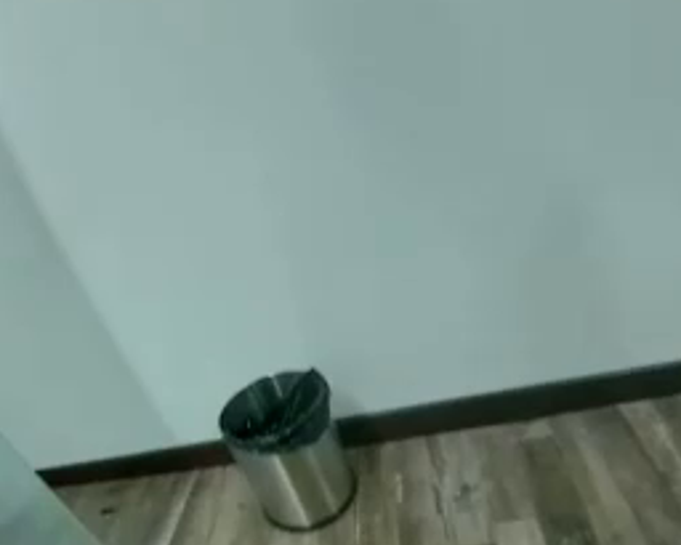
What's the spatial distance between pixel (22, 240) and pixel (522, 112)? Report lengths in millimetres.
The 3D distance between pixel (22, 240) and pixel (522, 112) comes to 1100 mm.
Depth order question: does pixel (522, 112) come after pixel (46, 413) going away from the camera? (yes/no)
no
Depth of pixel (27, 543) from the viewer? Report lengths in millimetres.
Pixel (27, 543) lies at roughly 733 mm from the camera.
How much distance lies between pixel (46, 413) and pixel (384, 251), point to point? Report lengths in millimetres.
In the real scene, pixel (46, 413) and pixel (384, 251) are separated by 1114 mm, point to point.
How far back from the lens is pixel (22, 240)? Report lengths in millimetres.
The z-distance from the camera to pixel (22, 240) is 842 mm.
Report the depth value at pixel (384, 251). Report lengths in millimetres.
Measured from the camera, pixel (384, 251) is 832 mm away.
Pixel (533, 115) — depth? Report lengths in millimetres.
Pixel (533, 115) is at a depth of 739 mm.
